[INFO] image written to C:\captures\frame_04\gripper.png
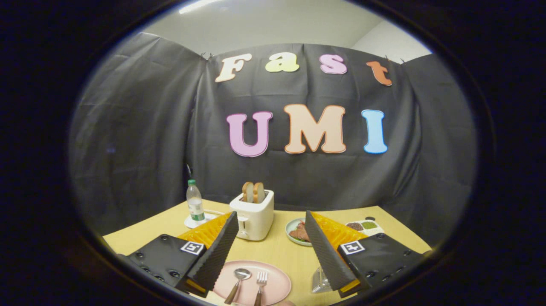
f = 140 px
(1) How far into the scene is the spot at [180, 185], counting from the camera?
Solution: 0.848 m
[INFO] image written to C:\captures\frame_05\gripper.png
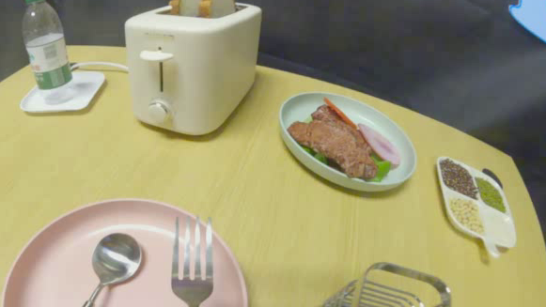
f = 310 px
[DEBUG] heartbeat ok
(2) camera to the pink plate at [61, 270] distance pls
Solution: 0.206 m
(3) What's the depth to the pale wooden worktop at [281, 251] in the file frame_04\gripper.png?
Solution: 0.371 m
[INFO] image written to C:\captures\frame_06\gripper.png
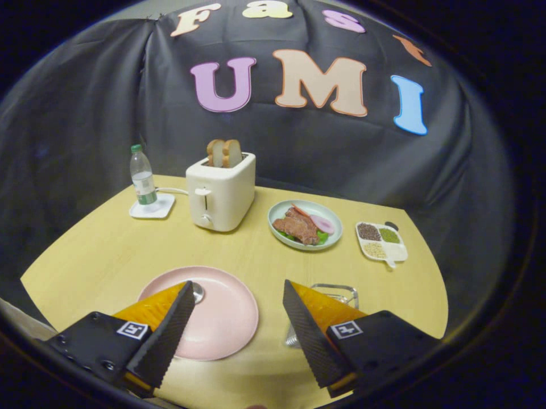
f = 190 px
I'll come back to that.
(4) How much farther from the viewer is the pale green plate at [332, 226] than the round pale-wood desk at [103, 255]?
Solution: 0.198 m
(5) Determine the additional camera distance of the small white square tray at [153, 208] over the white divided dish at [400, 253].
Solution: 0.078 m
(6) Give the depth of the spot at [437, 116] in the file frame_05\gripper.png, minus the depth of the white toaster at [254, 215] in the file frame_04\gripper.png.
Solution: 0.254 m
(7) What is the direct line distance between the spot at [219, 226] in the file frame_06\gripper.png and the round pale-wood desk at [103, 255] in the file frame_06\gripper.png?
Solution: 0.325 m
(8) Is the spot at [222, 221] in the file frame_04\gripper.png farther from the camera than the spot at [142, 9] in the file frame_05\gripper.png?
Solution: no
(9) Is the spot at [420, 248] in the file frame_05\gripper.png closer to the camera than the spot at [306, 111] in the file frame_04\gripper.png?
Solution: yes
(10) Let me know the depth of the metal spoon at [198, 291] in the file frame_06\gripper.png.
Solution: 0.275 m
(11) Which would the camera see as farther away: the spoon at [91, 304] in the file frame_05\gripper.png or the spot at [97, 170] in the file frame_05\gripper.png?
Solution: the spot at [97, 170] in the file frame_05\gripper.png
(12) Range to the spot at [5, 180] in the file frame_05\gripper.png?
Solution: 0.280 m
